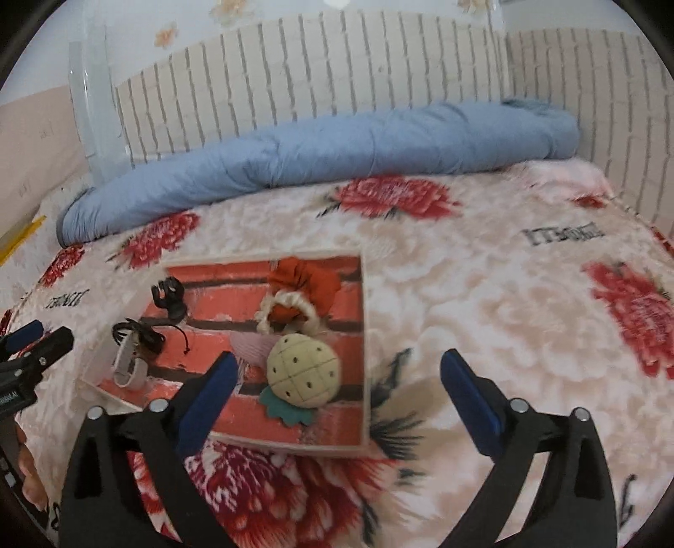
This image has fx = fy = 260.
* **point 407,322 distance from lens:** 10.3 inches.
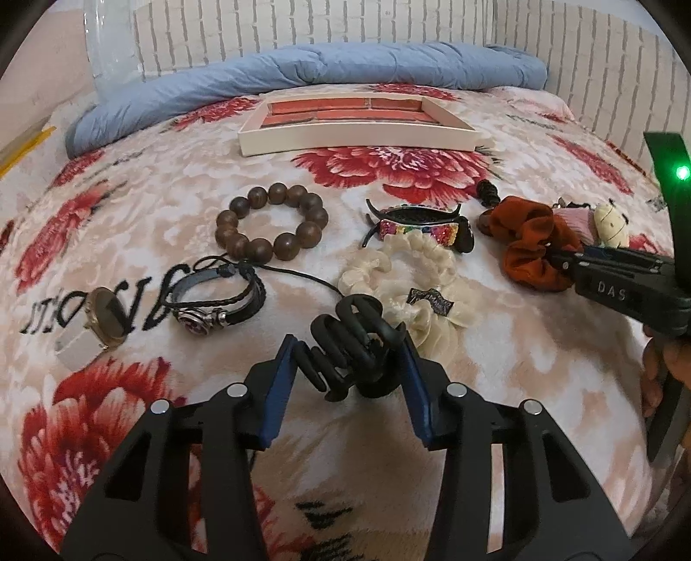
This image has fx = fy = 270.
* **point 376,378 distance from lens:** 3.9 inches.
